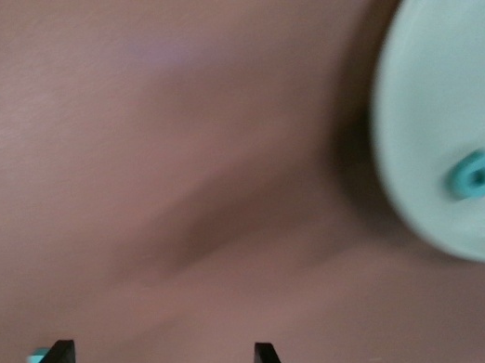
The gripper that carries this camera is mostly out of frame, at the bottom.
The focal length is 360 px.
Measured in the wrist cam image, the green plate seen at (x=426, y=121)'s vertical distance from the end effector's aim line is 11.2 cm up.
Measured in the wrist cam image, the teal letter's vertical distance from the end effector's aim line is 8.3 cm up.
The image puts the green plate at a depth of 19.8 cm.
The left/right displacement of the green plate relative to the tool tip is 14.2 cm to the right.
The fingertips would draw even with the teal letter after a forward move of 5.2 cm.
